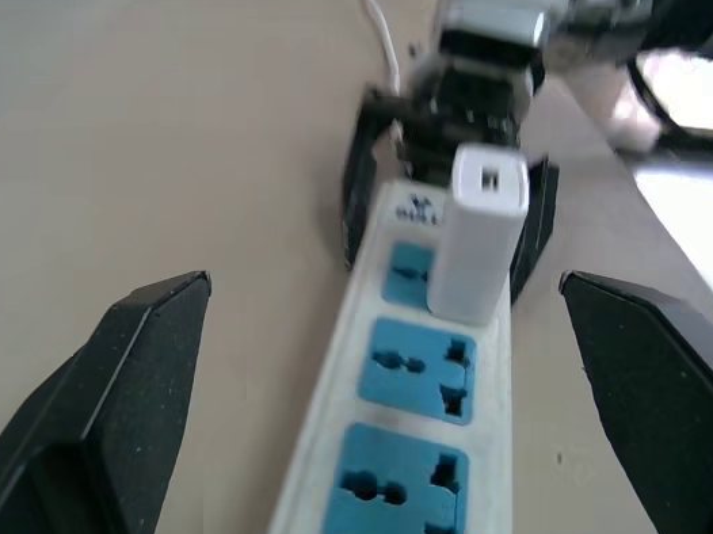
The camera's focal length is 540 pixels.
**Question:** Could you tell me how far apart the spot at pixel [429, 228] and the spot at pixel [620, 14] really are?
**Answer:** ~18.9 cm

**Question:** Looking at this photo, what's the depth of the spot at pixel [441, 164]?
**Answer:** ~27.2 cm

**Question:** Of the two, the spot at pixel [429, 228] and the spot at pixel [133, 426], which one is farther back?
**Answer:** the spot at pixel [429, 228]

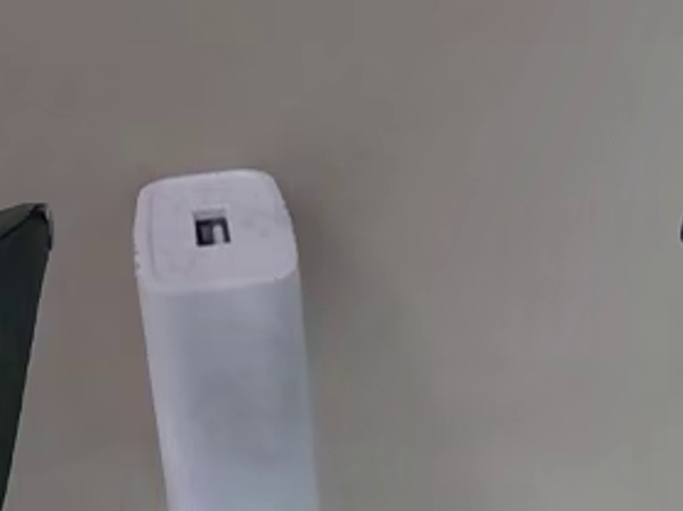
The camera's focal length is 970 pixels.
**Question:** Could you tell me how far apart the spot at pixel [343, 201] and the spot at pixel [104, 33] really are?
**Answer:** ~4.5 cm

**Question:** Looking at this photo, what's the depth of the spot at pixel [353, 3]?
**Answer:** ~13.7 cm

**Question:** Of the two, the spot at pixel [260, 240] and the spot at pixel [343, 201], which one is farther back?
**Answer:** the spot at pixel [343, 201]

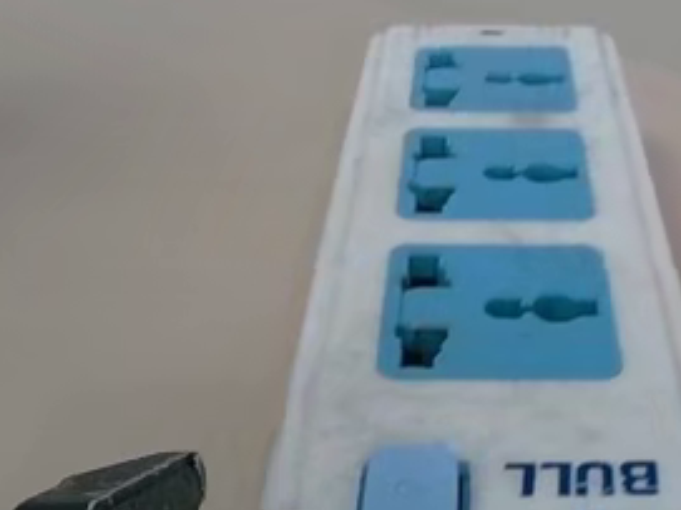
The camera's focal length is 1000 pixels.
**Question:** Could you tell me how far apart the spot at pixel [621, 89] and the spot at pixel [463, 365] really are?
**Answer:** ~9.9 cm

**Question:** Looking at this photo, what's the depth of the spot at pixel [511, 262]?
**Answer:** ~15.4 cm

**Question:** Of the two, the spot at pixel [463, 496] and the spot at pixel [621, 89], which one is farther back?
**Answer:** the spot at pixel [621, 89]

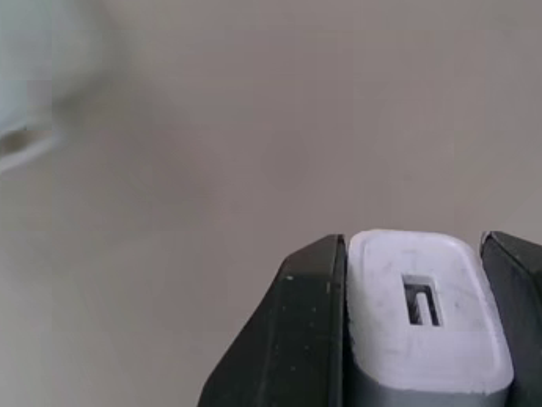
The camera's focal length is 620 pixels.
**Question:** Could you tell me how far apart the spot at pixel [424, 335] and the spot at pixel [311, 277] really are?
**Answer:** ~1.7 cm

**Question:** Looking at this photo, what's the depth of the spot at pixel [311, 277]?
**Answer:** ~8.1 cm

